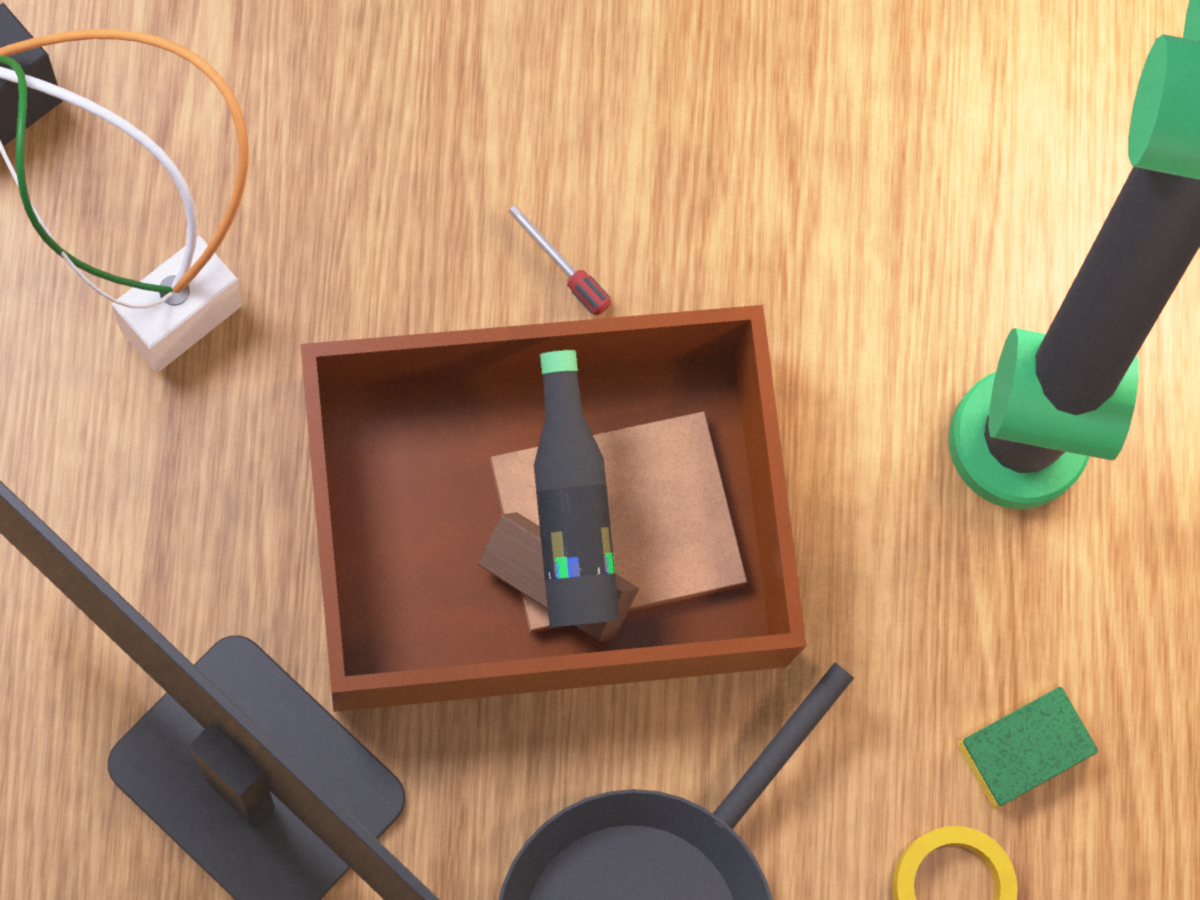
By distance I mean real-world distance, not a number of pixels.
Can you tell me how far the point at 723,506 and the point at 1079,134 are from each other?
0.500 meters

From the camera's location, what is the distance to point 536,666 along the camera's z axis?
2332mm

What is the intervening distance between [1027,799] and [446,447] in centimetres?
60.0

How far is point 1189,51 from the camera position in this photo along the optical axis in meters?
1.963

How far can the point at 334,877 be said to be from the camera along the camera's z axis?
2389mm

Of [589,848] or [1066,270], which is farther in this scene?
[1066,270]

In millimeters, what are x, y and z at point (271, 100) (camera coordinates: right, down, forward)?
(-300, -319, 2552)

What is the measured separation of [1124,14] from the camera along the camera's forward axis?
2.637 m

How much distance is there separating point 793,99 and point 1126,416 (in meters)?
0.480

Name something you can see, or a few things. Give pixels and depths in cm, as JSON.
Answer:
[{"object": "bottle", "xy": [572, 505], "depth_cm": 233.8}]

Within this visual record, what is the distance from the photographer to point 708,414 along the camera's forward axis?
2514 millimetres

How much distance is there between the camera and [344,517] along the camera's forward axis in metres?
2.467

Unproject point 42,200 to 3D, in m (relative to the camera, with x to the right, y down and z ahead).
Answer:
(-0.501, -0.224, 2.513)

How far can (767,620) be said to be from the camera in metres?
2.474

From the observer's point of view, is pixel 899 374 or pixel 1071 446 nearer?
pixel 1071 446

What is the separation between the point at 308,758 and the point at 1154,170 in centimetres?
89.6

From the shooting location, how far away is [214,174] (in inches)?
99.66
